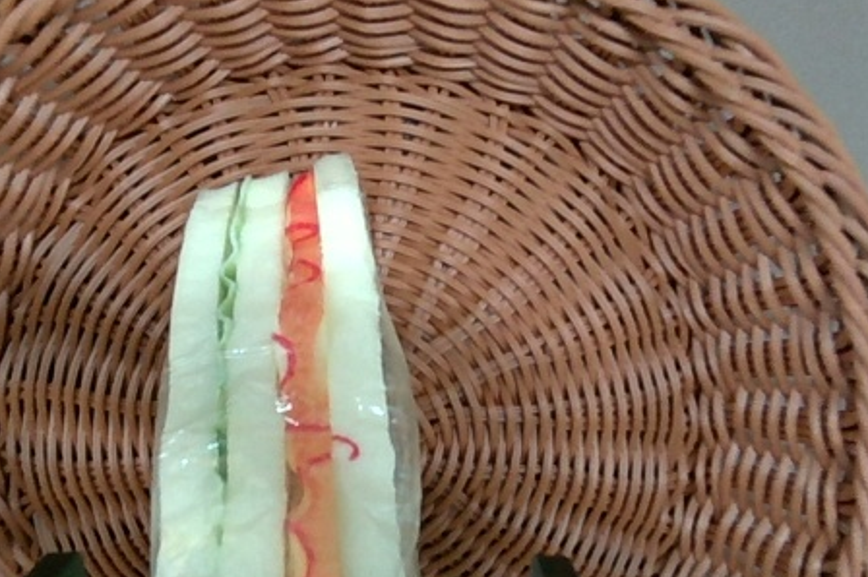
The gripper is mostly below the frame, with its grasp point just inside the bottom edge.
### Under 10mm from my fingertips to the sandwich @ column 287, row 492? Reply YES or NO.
NO

